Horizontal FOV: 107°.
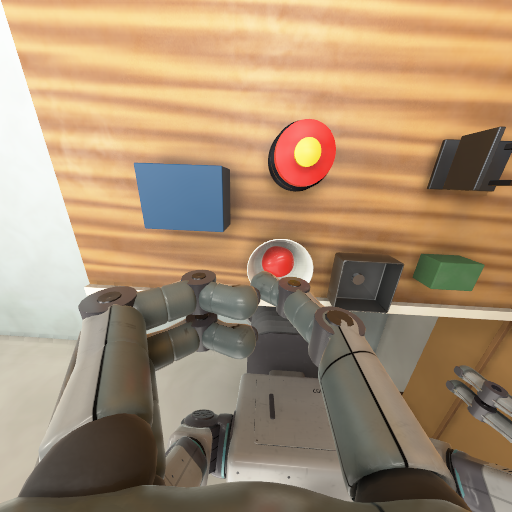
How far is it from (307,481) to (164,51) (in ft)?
2.86

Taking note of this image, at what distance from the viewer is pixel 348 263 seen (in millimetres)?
464

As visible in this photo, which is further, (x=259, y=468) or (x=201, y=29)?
(x=259, y=468)

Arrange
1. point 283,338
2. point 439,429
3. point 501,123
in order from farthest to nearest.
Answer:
1. point 439,429
2. point 283,338
3. point 501,123

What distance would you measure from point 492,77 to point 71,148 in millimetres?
822

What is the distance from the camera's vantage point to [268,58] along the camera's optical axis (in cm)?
33.7

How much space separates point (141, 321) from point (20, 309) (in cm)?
274.9

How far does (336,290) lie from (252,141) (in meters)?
0.37

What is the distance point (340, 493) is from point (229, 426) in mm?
259

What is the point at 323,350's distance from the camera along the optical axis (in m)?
0.08

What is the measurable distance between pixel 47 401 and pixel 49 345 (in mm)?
669

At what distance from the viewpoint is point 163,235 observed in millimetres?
465

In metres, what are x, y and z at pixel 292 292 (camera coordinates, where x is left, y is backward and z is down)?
(-0.019, -0.100, 0.019)

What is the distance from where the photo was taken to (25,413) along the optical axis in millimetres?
1254

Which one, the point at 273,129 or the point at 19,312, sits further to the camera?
the point at 19,312

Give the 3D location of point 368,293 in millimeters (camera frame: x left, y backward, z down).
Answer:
(-293, -490, 98)

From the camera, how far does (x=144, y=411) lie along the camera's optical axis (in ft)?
0.13

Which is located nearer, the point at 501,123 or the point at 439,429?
the point at 501,123

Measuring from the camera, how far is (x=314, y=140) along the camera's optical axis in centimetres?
28.0

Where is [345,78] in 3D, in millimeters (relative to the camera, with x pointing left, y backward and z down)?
(-163, -342, -322)

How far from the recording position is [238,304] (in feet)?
0.26

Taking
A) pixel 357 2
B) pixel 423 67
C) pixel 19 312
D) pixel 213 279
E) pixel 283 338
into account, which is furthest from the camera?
pixel 19 312

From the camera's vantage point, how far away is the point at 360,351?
0.06 m
